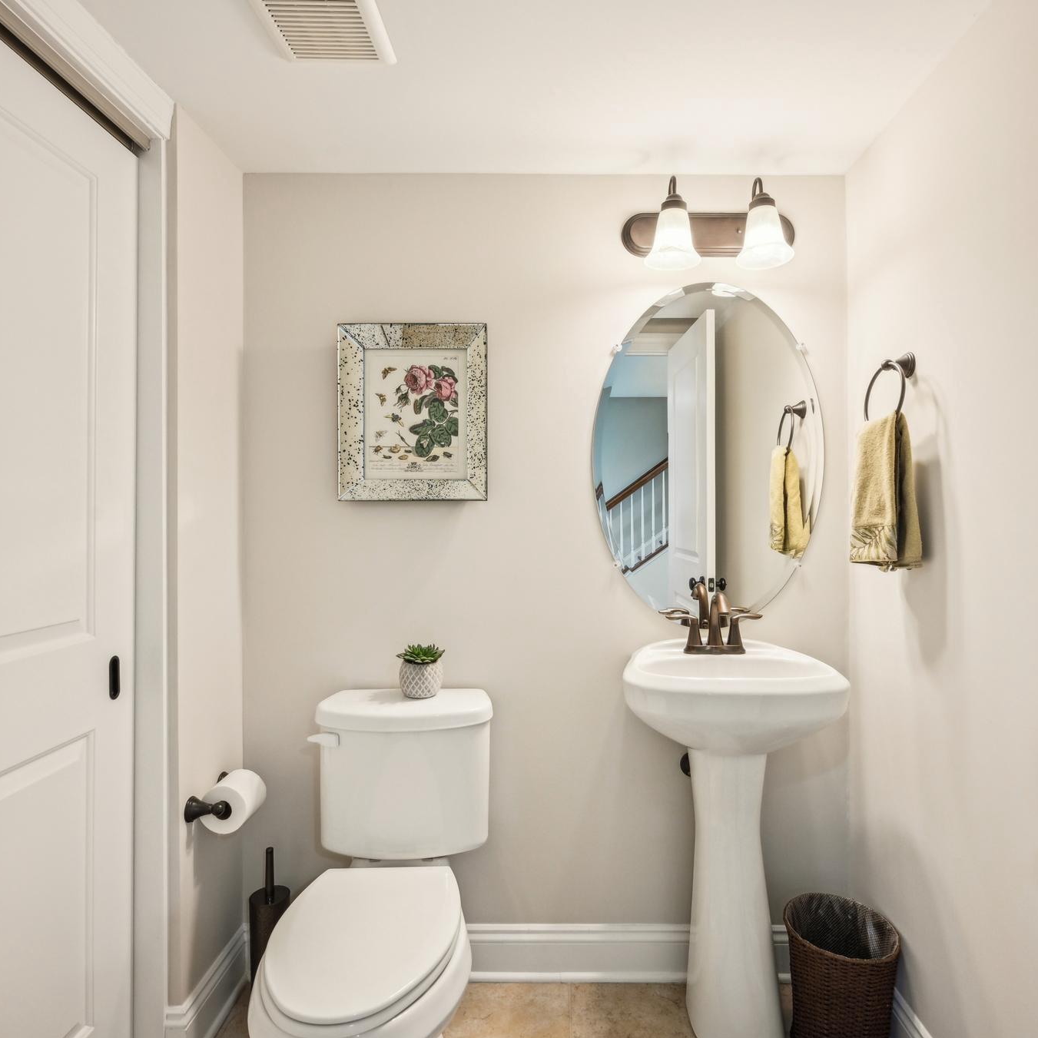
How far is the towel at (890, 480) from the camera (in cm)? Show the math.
Edges: (886, 416), (885, 569)
Physical span ≈ 32.8 cm
Span in pixels = √((886 - 885)² + (569 - 416)²) = 153 px
Focal length ≈ 700 px
Depth = focal length · physical span / span in pixels = 700 · 32.8 / 153 = 150.1 cm
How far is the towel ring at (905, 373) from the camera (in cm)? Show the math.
Edges: (914, 353), (865, 421)
Physical span ≈ 17.7 cm
Span in pixels = √((914 - 865)² + (421 - 353)²) = 84 px
Depth = focal length · physical span / span in pixels = 700 · 17.7 / 84 = 147.5 cm
